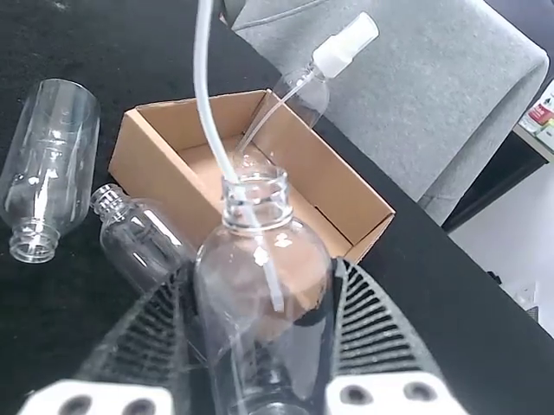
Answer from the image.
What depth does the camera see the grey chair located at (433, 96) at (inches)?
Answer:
18.6 in
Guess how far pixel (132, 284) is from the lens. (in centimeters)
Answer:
21.2 cm
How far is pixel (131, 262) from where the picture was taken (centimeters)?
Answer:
20.8 cm
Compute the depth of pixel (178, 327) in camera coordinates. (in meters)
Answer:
0.105 m
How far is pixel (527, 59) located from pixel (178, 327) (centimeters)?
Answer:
48.9 cm
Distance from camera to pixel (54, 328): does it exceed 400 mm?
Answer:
no
